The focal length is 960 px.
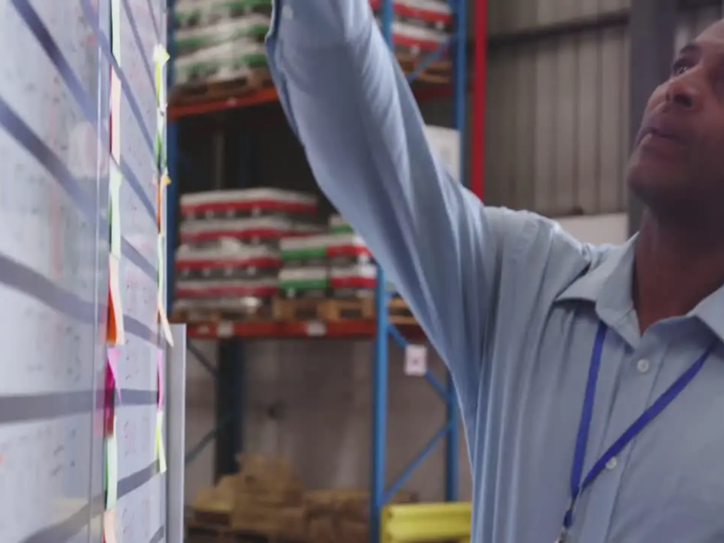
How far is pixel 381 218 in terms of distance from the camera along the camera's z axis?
58.0 inches

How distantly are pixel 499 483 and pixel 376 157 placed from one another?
641 millimetres

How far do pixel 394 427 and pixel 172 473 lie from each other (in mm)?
4173

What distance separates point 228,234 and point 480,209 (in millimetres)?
4022

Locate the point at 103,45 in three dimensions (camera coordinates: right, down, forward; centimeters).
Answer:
(-32, -28, 116)

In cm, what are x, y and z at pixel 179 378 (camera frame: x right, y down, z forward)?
(-39, 23, 203)

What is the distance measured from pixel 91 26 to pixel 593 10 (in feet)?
16.6

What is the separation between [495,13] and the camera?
19.8ft

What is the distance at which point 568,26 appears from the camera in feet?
18.9

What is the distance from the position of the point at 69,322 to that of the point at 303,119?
0.48m

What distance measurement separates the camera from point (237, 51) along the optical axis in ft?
18.2

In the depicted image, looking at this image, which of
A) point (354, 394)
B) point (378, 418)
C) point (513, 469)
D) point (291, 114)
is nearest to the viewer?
point (291, 114)

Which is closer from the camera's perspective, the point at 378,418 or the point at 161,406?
the point at 161,406

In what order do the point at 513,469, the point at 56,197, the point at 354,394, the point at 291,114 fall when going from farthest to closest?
the point at 354,394, the point at 513,469, the point at 291,114, the point at 56,197

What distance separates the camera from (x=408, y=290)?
5.30 feet

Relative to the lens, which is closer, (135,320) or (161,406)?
(135,320)

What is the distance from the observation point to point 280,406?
662 centimetres

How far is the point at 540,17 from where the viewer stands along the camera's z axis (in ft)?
19.3

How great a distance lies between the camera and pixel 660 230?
1.68m

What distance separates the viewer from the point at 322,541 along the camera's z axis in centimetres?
524

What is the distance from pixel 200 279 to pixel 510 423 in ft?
13.9

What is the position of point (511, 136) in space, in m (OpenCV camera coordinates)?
(0.93, -0.84, 5.98)
